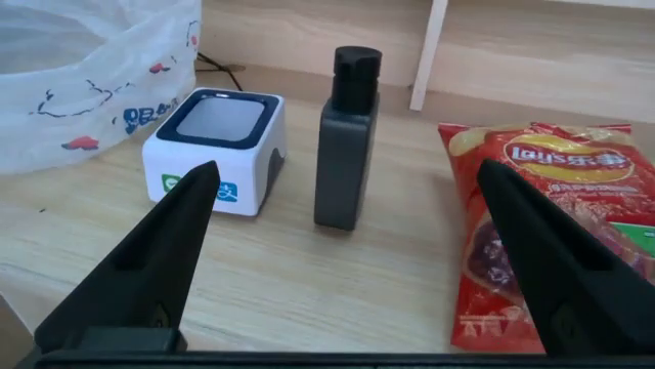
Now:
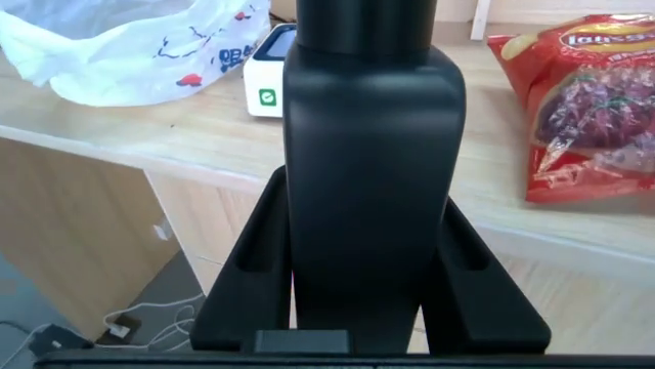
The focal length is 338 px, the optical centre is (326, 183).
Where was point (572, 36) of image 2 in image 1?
[516, 147]
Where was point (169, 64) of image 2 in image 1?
[53, 123]
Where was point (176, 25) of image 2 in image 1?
[65, 78]
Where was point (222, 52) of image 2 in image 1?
[128, 112]
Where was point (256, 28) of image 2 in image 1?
[176, 82]
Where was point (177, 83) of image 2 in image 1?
[63, 146]
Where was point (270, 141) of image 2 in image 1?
hidden
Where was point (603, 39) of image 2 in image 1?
[545, 157]
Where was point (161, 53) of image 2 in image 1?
[41, 110]
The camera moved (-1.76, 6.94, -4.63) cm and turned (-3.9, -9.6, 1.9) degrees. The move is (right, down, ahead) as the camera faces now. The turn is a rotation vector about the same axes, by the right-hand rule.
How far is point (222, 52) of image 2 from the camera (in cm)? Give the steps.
Match in image 1: (128, 112)
Lens distortion: small
Corrected for the turn = (128, 112) rotated by (3.9, 9.6, -1.9) degrees = (193, 99)
Shift in y = 99 − 52 = 47 px
Pixels from centre = 99 − 183 = -84 px
Depth = (focal length × move down − pixels from centre × move ahead) / shift = (338 × 6.94 − (-84) × (-4.63)) / 47 = (2345.72 − 388.92) / 47 = 1956.8 / 47 = 41.6 cm
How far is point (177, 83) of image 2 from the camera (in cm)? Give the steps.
Match in image 1: (63, 146)
Lens distortion: small
Corrected for the turn = (63, 146) rotated by (3.9, 9.6, -1.9) degrees = (141, 135)
Shift in y = 135 − 83 = 52 px
Pixels from centre = 135 − 183 = -48 px
Depth = (focal length × move down − pixels from centre × move ahead) / shift = (338 × 6.94 − (-48) × (-4.63)) / 52 = (2345.72 − 222.24) / 52 = 2123.48 / 52 = 40.8 cm
